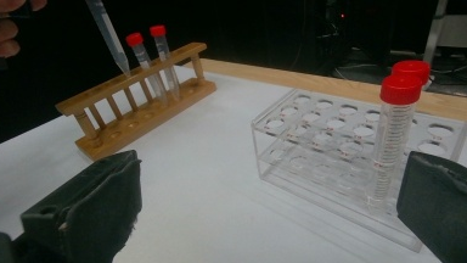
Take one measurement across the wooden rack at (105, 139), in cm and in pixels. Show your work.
True span ≈ 21.5 cm
Edges: (82, 129), (203, 73)
Span in the image = √((203 − 82)² + (129 − 73)²) = 133 px
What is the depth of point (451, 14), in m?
1.30
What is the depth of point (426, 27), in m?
1.74
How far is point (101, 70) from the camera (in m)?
1.05
